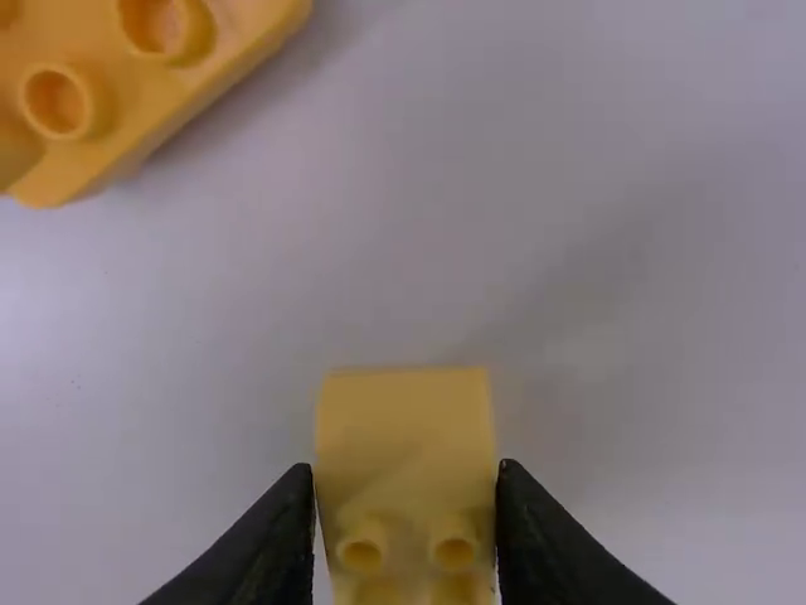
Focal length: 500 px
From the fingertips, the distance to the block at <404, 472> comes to 0.015 metres.
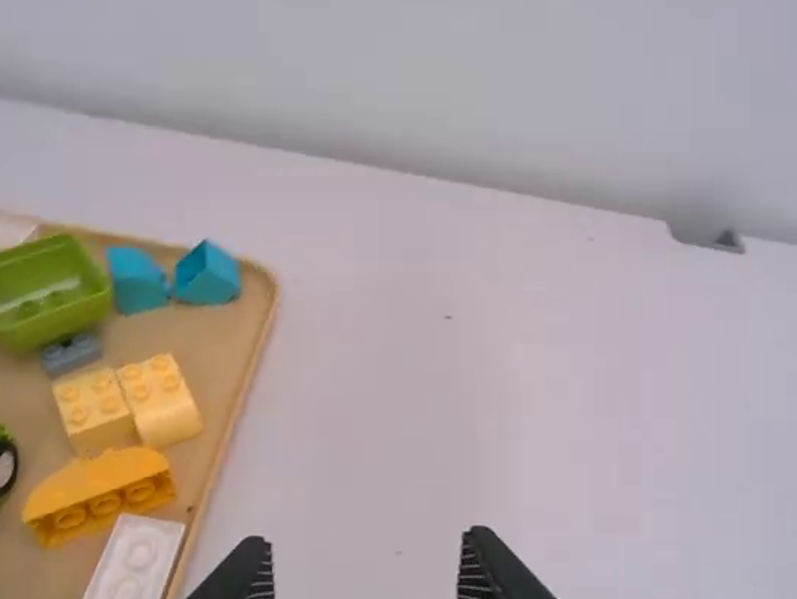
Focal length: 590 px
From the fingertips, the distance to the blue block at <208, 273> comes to 0.312 metres.
